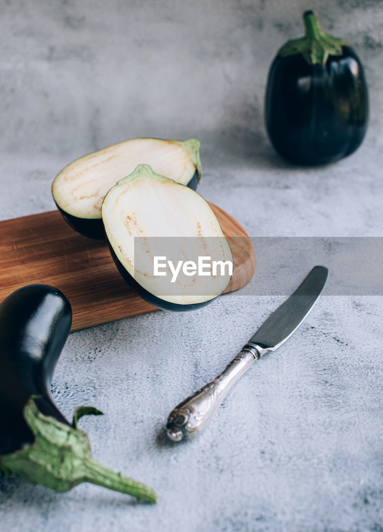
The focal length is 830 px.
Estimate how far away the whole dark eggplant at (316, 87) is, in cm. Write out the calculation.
Edge pixels: (311, 10), (310, 166)
Actual span across the view ≈ 15.2 cm
Span in pixels = sqrt((311 - 310)^2 + (166 - 10)^2) = 156 px
Distance from the camera = focal length * actual span / span in pixels = 830 * 15.2 / 156 = 80.9 cm
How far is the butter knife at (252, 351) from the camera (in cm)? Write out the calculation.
Edge pixels: (327, 278), (168, 437)
Actual span across the view ≈ 16.6 cm
Span in pixels = sqrt((327 - 168)^2 + (437 - 278)^2) = 225 px
Distance from the camera = focal length * actual span / span in pixels = 830 * 16.6 / 225 = 61.2 cm
